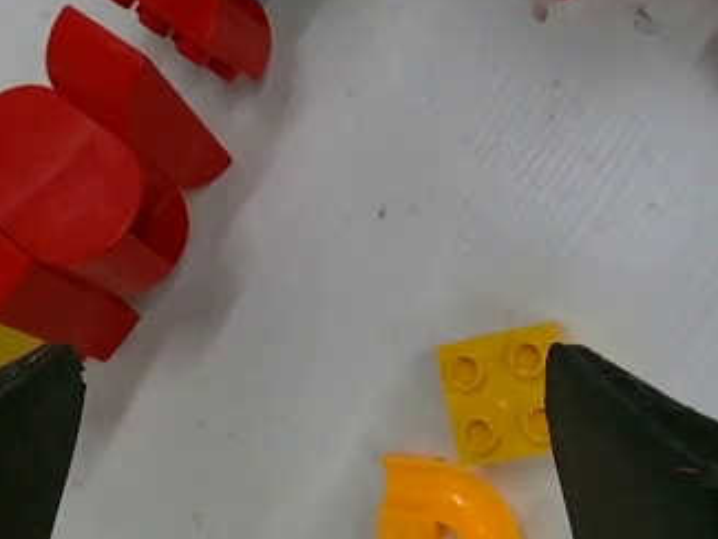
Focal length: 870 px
Of point (608, 252) and point (299, 43), which lies nearer to the camera? Answer in JSON.
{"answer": "point (608, 252)"}
what is distance of point (504, 314) to the camera
I need it in inches. Roughly is fine. Answer in JSON.
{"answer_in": 9}
Camera-to-point (14, 330) range, in inches? Roughly is fine. Answer in JSON.
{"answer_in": 9}
What distance separates point (14, 330) from point (352, 122), in inches? Roughly is fine. Answer in JSON.
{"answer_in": 4}
What's the distance from my viewpoint to point (396, 372), in inches? Roughly is fine. Answer in JSON.
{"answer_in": 10}
